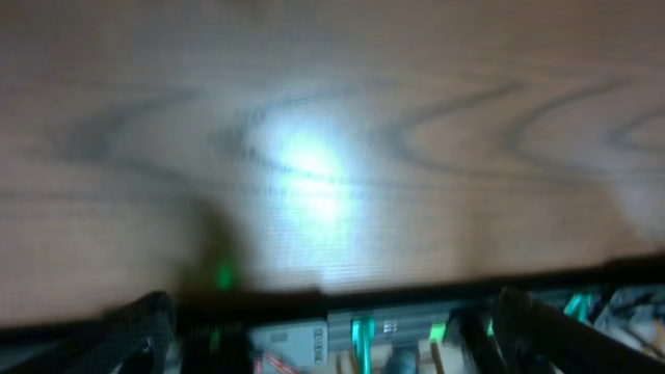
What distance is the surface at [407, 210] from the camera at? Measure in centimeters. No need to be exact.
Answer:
Close to 28 cm.
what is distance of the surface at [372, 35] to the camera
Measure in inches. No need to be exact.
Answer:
Roughly 8 in.
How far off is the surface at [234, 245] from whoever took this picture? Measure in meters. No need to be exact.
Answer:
I'd estimate 0.28 m.
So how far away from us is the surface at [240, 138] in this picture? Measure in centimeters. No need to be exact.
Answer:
That's 23 cm.
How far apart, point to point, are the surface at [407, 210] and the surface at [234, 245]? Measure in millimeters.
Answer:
~147 mm
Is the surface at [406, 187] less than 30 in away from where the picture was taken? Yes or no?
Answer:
Yes.
